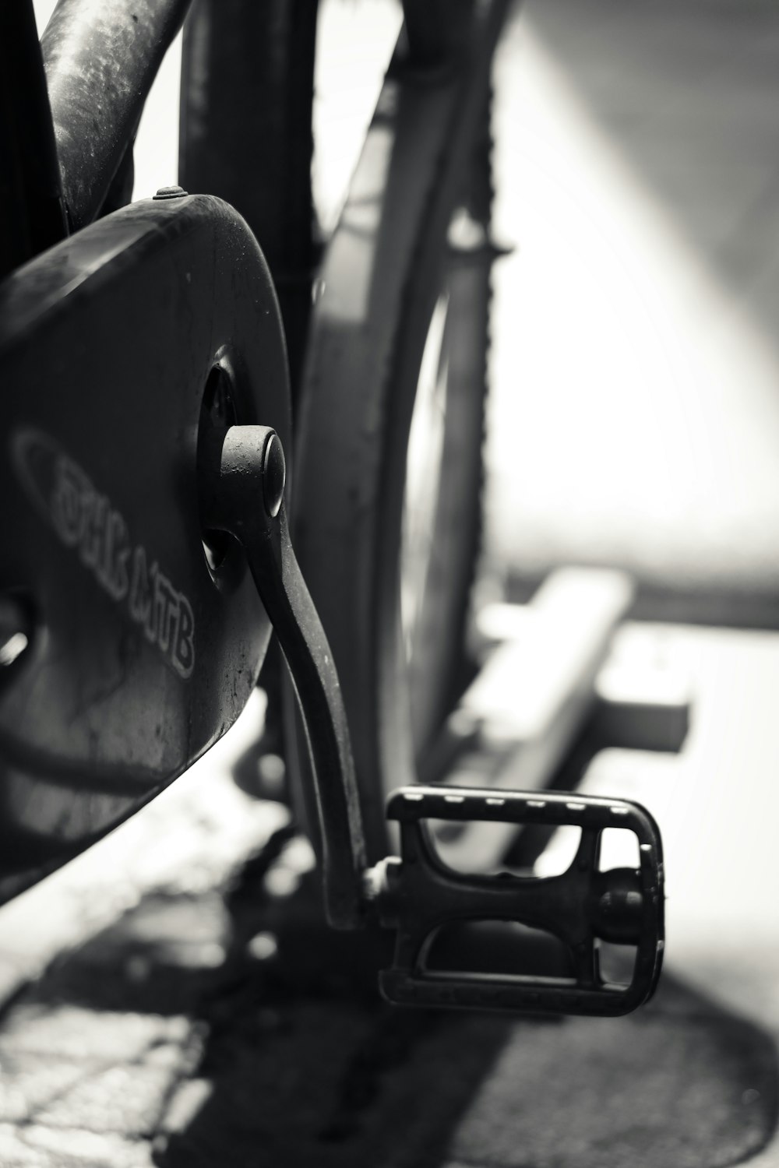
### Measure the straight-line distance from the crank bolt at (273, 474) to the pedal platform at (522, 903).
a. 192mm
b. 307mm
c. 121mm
a

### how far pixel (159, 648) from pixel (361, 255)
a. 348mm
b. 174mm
a

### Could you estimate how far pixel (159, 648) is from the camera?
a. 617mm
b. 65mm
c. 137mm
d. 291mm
a

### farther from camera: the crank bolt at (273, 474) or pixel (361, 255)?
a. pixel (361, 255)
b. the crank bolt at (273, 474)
a

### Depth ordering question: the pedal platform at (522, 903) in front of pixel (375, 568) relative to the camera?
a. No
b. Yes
b

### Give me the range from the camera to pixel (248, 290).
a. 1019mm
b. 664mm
b

